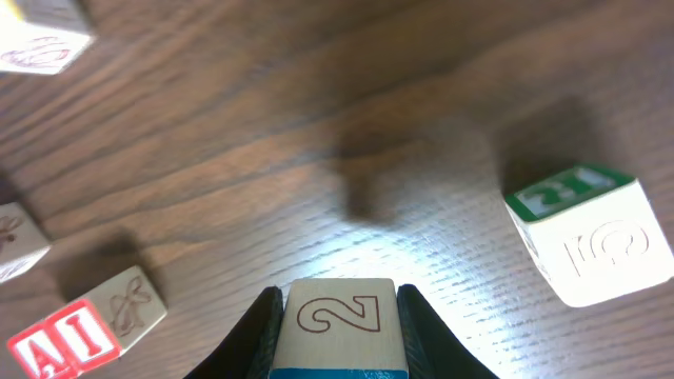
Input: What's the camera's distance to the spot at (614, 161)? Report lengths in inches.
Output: Around 4.6in.
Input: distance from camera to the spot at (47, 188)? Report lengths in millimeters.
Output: About 169mm.
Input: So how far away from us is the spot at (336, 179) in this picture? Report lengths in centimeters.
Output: Around 13.8cm.
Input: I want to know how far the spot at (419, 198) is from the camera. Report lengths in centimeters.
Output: That's 13.3cm.
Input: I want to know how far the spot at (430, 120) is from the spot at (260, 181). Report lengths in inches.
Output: Somewhere around 2.9in.
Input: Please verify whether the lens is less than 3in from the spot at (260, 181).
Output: No
